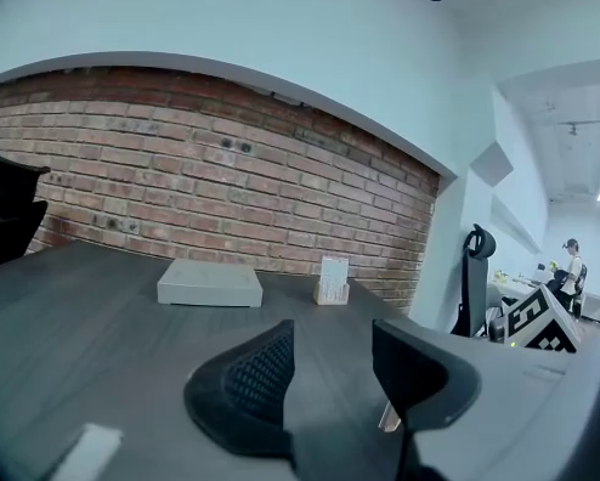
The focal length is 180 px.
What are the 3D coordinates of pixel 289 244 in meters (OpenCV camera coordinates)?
(-0.041, 0.017, 0.725)

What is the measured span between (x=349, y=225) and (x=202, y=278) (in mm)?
590

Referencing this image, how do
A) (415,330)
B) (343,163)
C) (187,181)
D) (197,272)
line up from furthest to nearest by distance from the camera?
(343,163) → (187,181) → (197,272) → (415,330)

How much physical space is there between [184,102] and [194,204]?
1.241 feet

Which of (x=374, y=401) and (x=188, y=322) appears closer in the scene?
(x=374, y=401)

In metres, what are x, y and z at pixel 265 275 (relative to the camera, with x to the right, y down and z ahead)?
(-0.130, 0.129, 0.686)

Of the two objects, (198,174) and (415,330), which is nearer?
(415,330)

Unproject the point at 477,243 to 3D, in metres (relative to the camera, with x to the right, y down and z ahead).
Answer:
(0.914, 0.021, 0.684)

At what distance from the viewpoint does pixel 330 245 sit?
771mm

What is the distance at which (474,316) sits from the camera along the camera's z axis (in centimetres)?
60.3

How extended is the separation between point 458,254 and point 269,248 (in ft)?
3.190

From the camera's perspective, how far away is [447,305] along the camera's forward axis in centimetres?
79.8

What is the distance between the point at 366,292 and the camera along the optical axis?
26.52 inches

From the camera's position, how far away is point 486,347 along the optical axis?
1.63 inches

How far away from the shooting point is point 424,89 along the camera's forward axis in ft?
1.976

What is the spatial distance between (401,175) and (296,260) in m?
0.664

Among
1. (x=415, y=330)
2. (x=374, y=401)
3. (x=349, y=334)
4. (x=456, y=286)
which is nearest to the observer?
(x=415, y=330)

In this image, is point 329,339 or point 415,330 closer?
point 415,330

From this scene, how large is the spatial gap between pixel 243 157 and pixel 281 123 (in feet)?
0.630

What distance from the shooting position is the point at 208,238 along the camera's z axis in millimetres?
645

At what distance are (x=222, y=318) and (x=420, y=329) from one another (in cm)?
39.9

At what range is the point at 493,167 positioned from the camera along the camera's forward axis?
660mm

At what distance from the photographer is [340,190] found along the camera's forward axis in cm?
73.7
